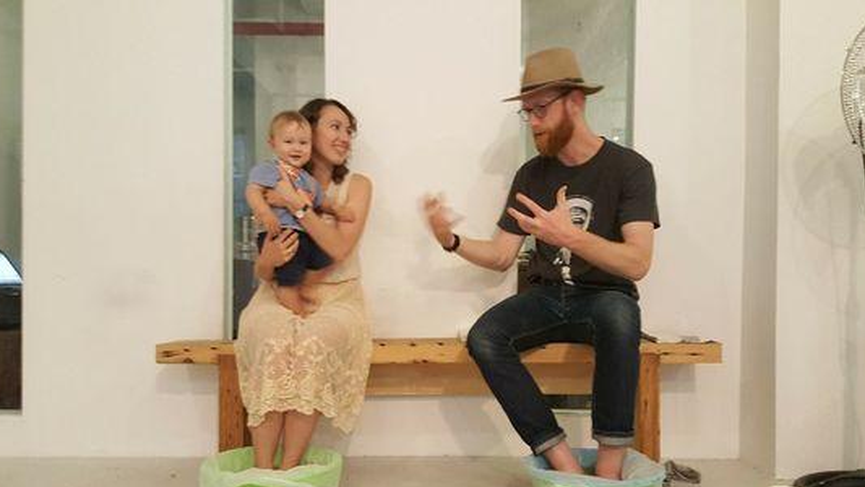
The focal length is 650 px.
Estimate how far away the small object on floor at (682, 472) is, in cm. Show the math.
Edge pixels: (664, 470), (700, 473)
Actual span ≈ 12.6 cm
Span in pixels = √((700 − 664)² + (473 − 470)²) = 36 px
Depth = focal length × actual span / span in pixels = 650 × 12.6 / 36 = 227.5 cm
